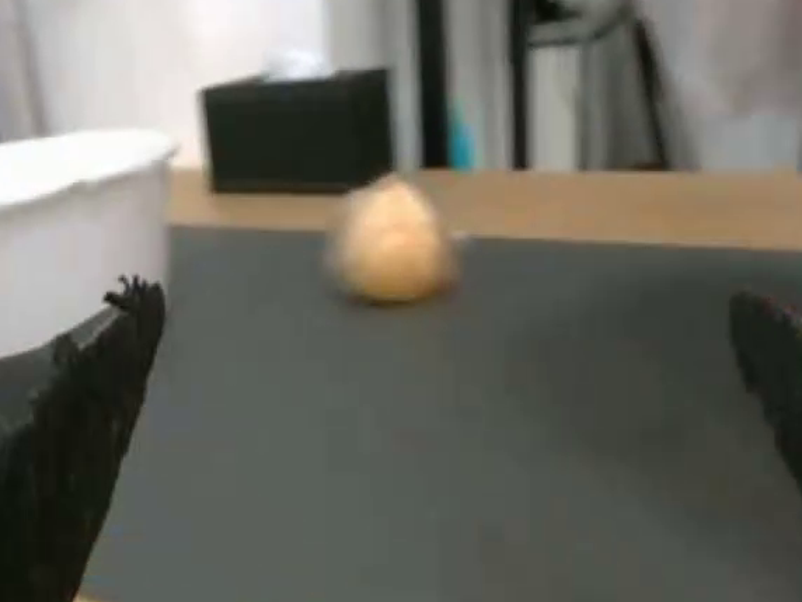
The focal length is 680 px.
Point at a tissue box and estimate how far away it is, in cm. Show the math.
Position in the image: (316, 135)
Edges: (207, 140), (391, 128)
Apparent size = sqrt((391 - 207)^2 + (140 - 128)^2) = 184 px
True size ≈ 22.3 cm
Depth = focal length * true size / apparent size = 680 * 22.3 / 184 = 82.4 cm
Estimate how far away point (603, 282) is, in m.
0.490
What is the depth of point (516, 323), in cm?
44.9
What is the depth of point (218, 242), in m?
0.665
